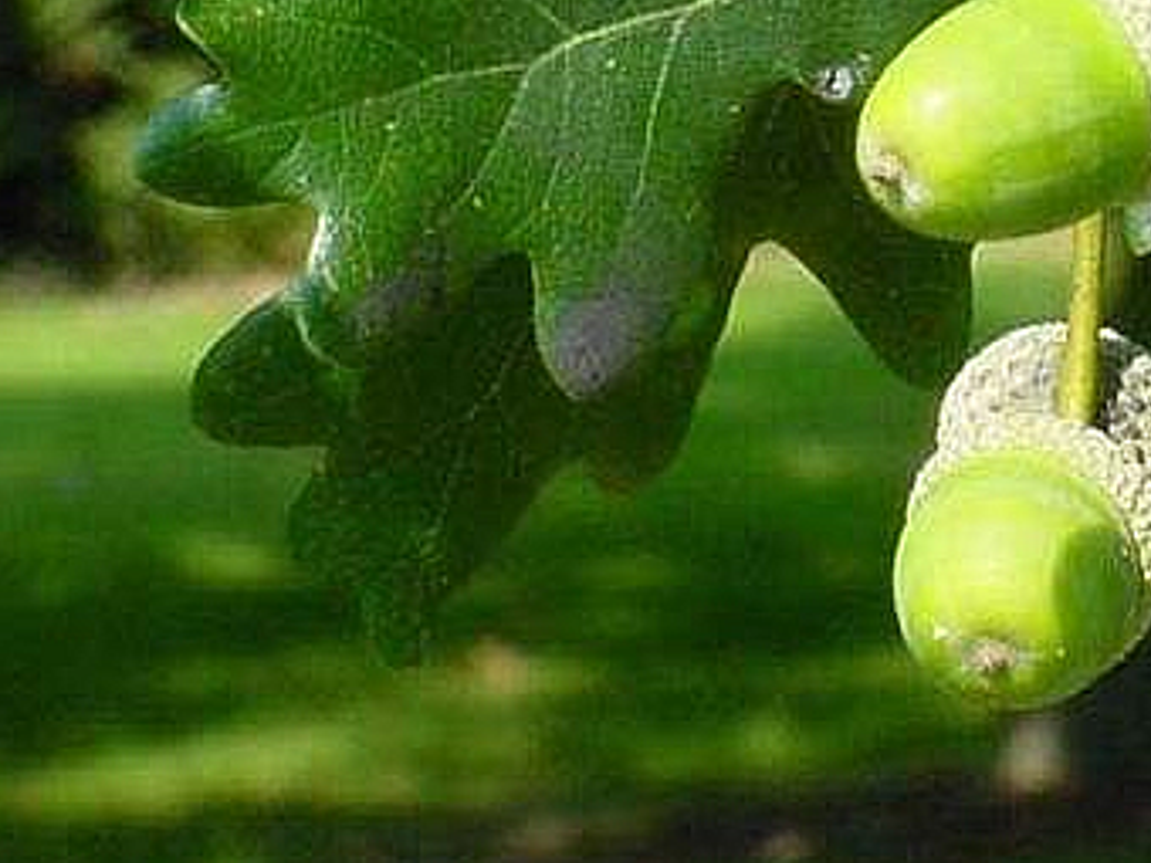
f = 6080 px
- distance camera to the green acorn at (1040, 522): 0.392 m
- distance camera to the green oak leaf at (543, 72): 0.433 m
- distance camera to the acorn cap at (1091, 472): 0.399 m
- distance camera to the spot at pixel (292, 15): 0.430 m
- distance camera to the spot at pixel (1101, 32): 0.395 m
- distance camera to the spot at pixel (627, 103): 0.436 m
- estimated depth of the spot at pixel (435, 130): 0.430 m
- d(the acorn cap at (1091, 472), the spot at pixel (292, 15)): 0.071 m
